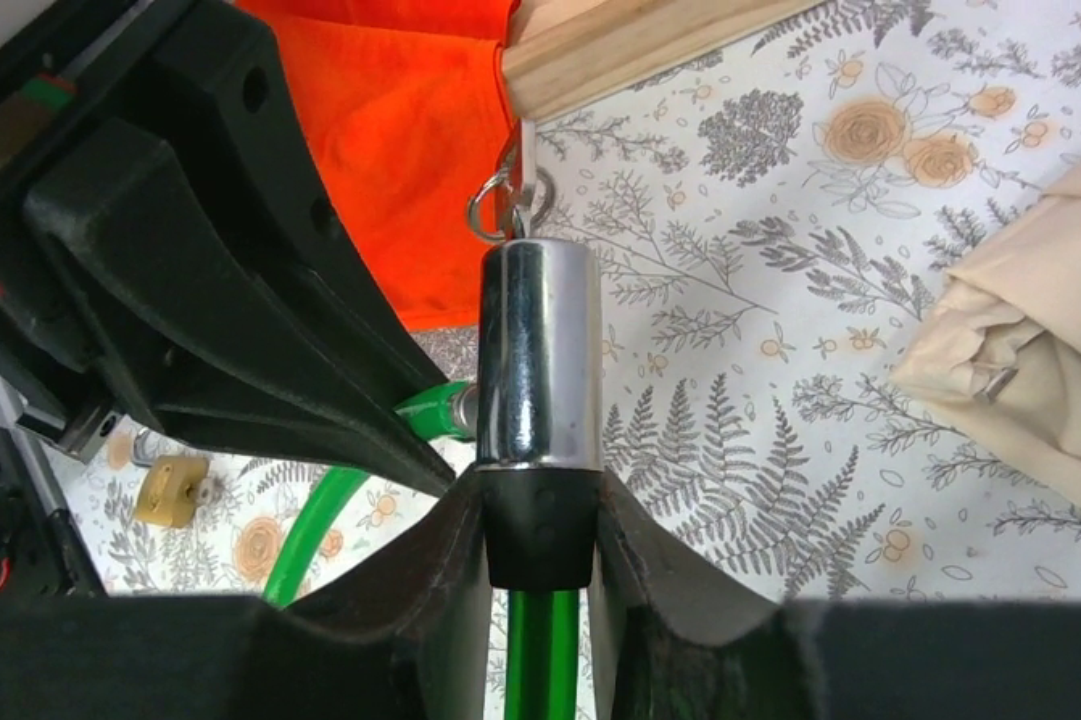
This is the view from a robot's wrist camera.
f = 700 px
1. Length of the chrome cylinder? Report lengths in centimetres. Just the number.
3.9
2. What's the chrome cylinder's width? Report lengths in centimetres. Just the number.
2.1
